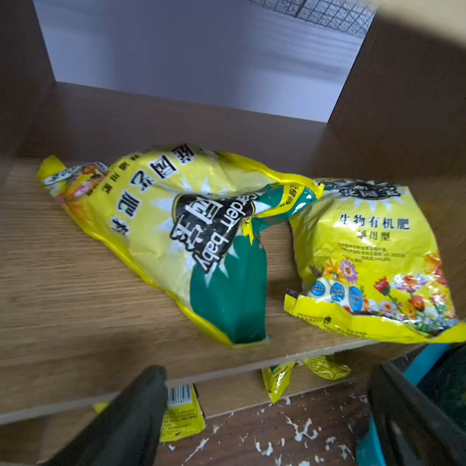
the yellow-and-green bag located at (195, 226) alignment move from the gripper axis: left: 3.3 cm; up: 3.2 cm
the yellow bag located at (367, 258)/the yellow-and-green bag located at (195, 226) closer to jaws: yellow-and-green bag
